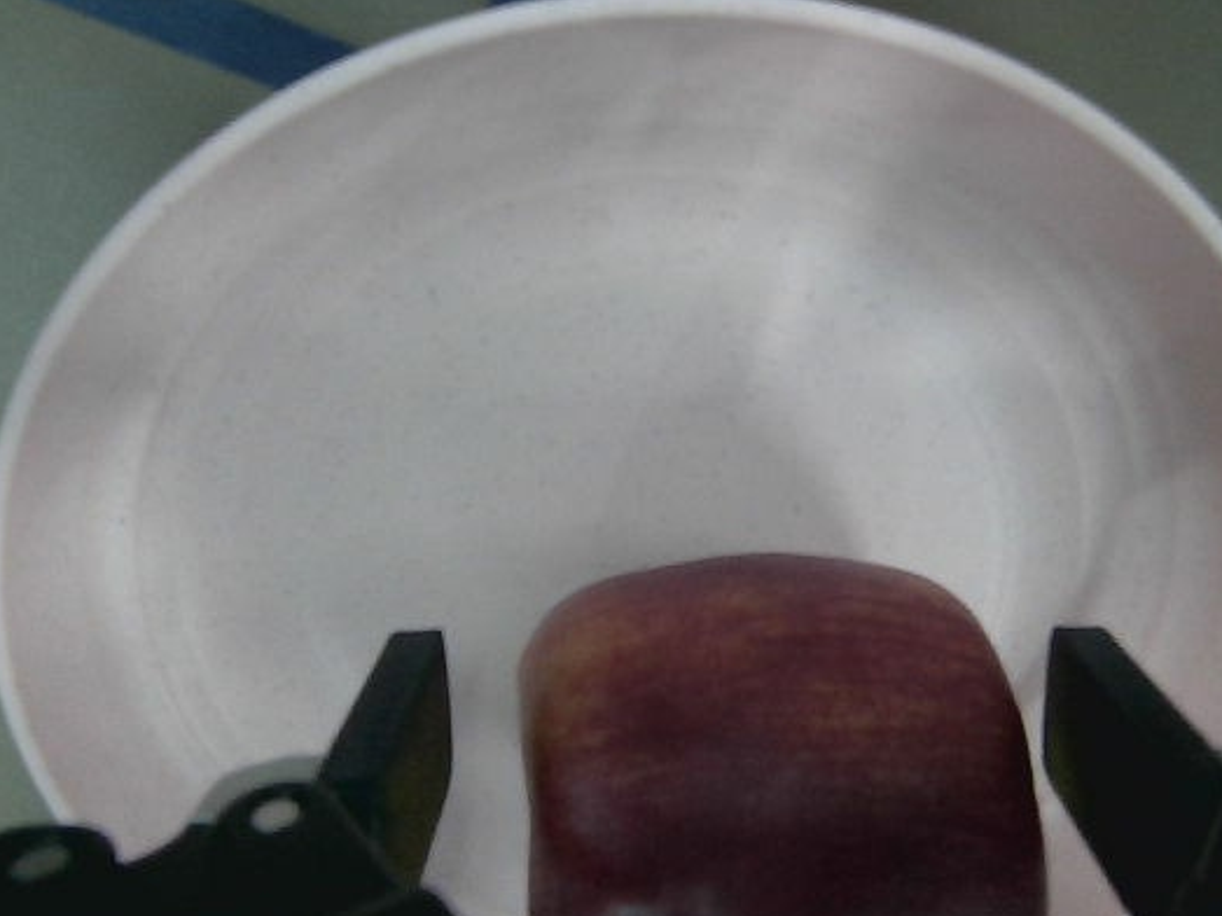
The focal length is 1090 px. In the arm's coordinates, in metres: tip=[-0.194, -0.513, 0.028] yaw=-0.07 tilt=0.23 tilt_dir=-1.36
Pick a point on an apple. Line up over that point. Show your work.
Apple: at (779, 762)
Where the gripper would land: (745, 668)
Offset right in the picture ≈ 0.000 m
Offset up in the picture ≈ 0.013 m, ignoring height (the point only appears below the landing spot because of the viewpoint)
Picture right, in the arm's axes = (cos(yaw), sin(yaw)) = (cos(-0.07), sin(-0.07)) = (0.998, -0.070)
Picture up, in the arm's axes = (-sin(yaw), cos(yaw)) = (0.070, 0.998)
Move = offset right × picture right + offset up × picture up = 0.000 × (0.998, -0.070) + 0.013 × (0.070, 0.998) = (0.001, 0.013) m
New position = tip + move = (-0.194, -0.513) + (0.001, 0.013) = (-0.193, -0.500) m
Distance to move = √(0.001² + 0.013²) = 0.013 m
Lined up to begin with (within 0.02 m)? 0.013 < 0.02, so yes
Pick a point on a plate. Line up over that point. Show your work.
Plate: at (571, 290)
Where the gripper would land: (745, 668)
Offset right in the picture ≈ -0.024 m
Offset up in the picture ≈ 0.049 m
Picture right, in the arm's axes = (cos(yaw), sin(yaw)) = (cos(-0.07), sin(-0.07)) = (0.998, -0.070)
Picture up, in the arm's axes = (-sin(yaw), cos(yaw)) = (0.070, 0.998)
Move = offset right × picture right + offset up × picture up = -0.024 × (0.998, -0.070) + 0.049 × (0.070, 0.998) = (-0.021, 0.051) m
New position = tip + move = (-0.194, -0.513) + (-0.021, 0.051) = (-0.215, -0.462) m
Distance to move = √((-0.021)² + 0.051²) = 0.055 m
Lined up to begin with (within 0.02 m)? 0.055 ≥ 0.02, so no
